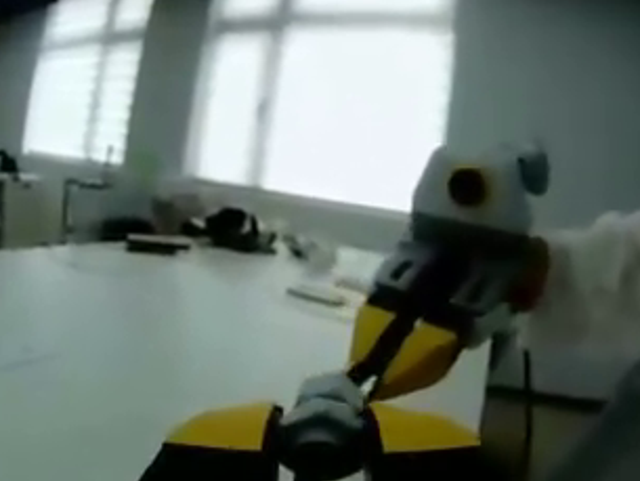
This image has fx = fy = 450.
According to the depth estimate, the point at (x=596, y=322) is 0.29 m from the camera.
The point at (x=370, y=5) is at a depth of 2.35 m.
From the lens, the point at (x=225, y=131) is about 2.75 m away.
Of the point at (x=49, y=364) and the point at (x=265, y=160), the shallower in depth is the point at (x=49, y=364).
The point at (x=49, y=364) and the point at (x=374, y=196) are 2.12 m apart.
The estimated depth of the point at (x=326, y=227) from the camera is 2.59 m.
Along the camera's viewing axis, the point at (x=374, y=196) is 2.48 m out.
